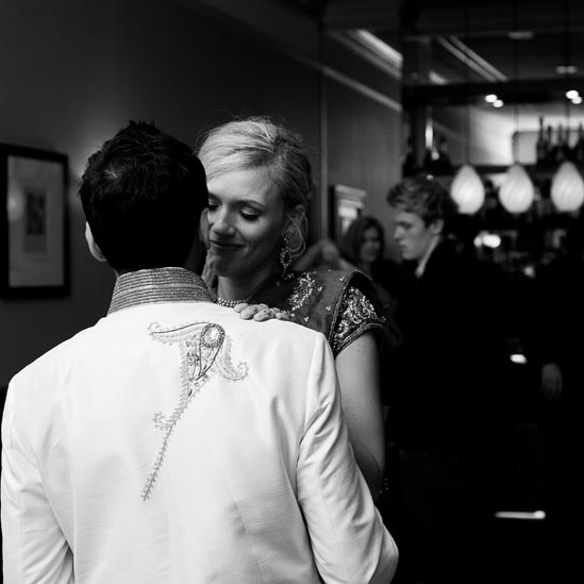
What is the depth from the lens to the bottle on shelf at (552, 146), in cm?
840.6
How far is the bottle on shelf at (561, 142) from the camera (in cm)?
839.1
